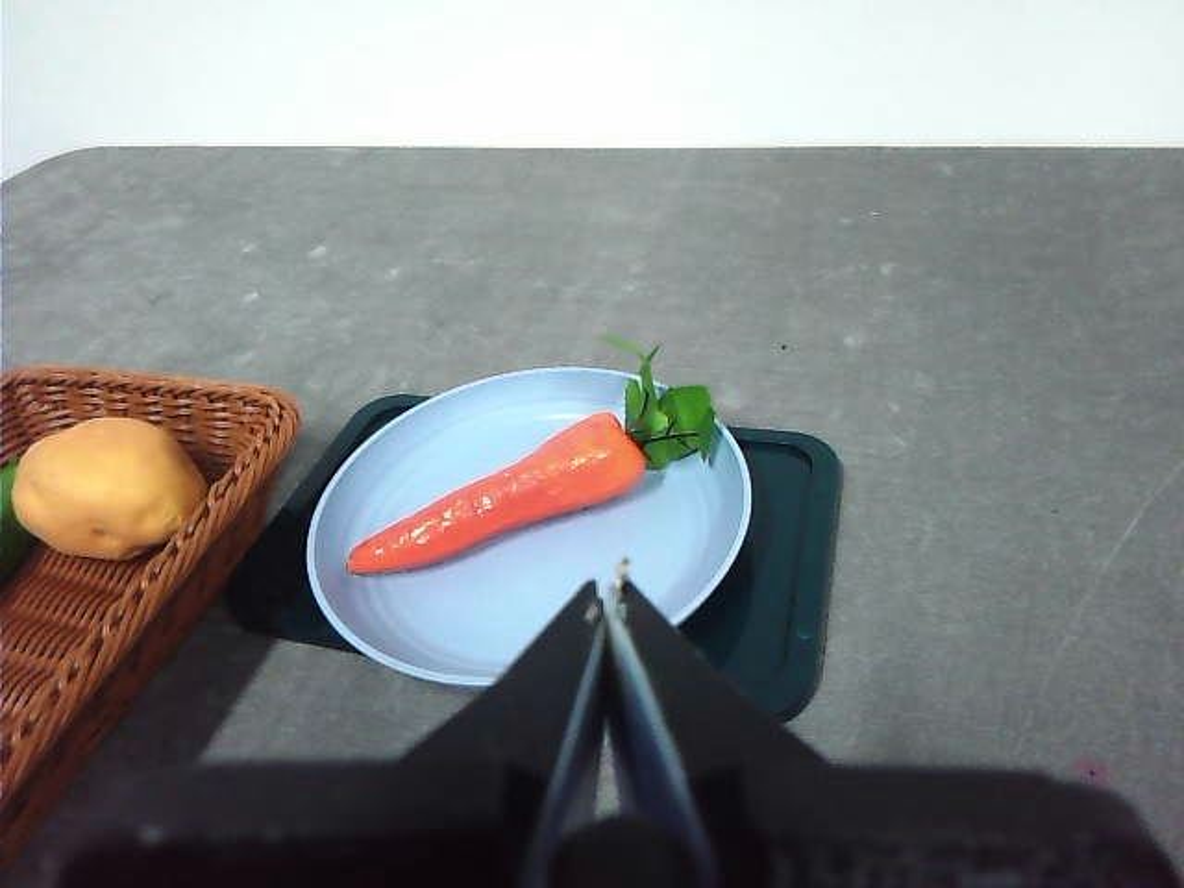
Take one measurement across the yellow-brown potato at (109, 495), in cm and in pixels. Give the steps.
Actual span ~ 6.5 cm
Edge pixels: (76, 424), (138, 556)
Span in pixels = sqrt((138 - 76)**2 + (556 - 424)**2) = 146 px
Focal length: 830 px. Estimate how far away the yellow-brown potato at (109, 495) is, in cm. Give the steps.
Depth = focal length * actual span / span in pixels = 830 * 6.5 / 146 = 37.0 cm
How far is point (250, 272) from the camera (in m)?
0.631
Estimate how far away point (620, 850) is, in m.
0.076
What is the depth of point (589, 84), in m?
0.708
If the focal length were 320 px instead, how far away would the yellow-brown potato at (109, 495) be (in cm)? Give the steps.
Depth = focal length * actual span / span in pixels = 320 * 6.5 / 146 = 14.2 cm
